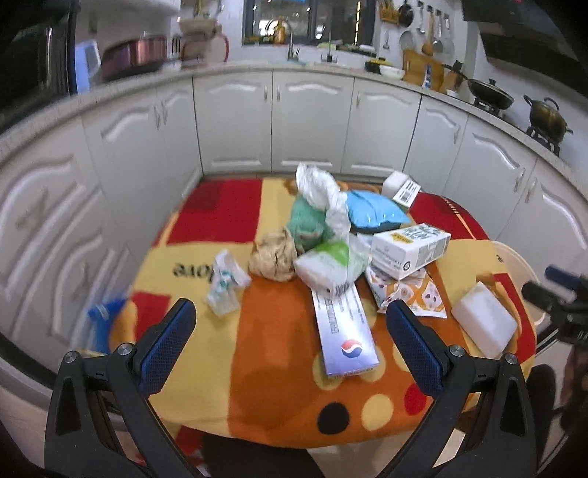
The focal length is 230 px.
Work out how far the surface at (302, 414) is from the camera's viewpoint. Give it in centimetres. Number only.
14.3
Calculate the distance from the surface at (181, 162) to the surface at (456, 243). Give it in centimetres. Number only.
115.3
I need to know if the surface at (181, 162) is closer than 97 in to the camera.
yes
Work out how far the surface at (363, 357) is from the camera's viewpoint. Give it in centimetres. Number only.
16.2
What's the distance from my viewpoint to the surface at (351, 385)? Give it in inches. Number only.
6.4
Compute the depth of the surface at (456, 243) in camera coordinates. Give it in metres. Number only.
0.308
